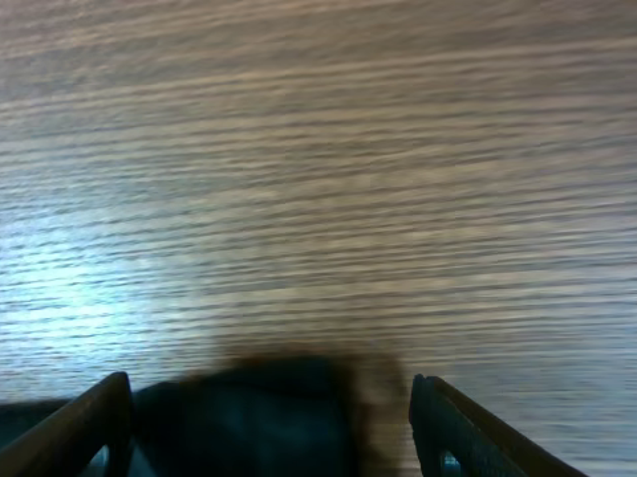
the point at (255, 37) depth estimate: 117 millimeters
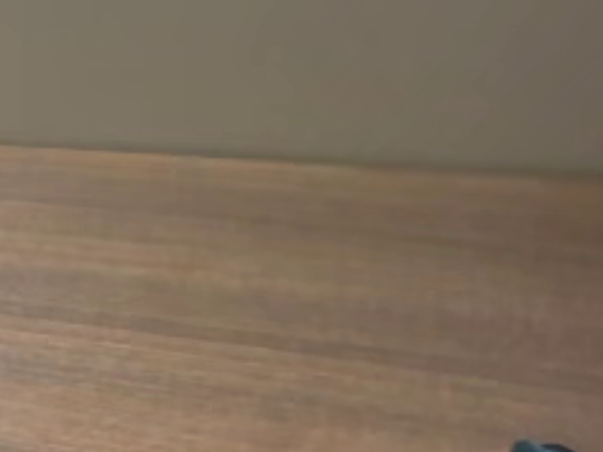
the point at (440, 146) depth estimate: 623 millimeters
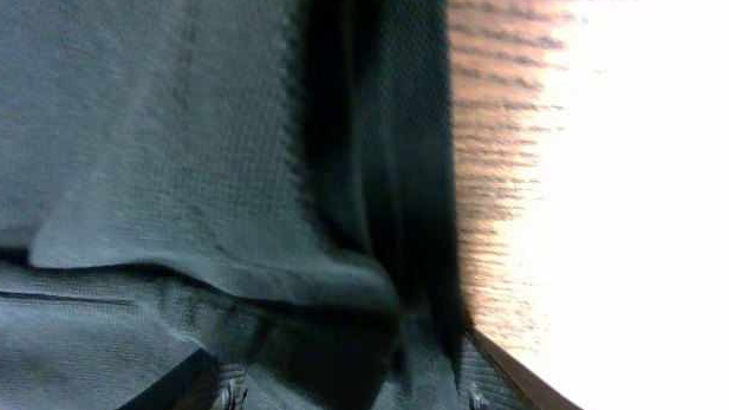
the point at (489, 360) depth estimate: 74 millimeters
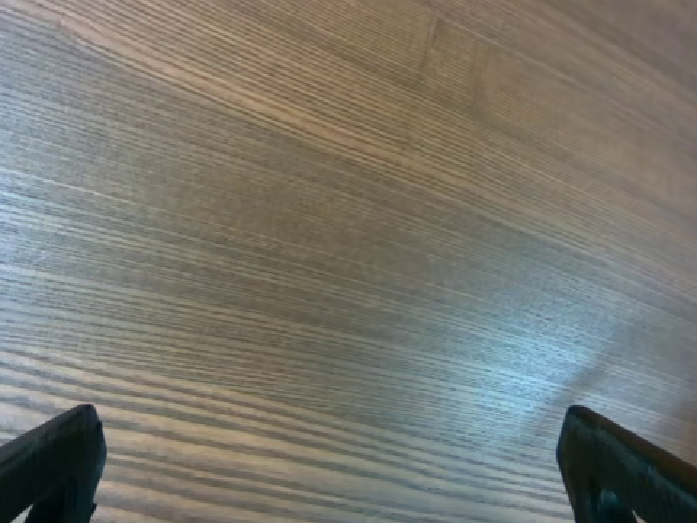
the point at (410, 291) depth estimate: 235 millimeters
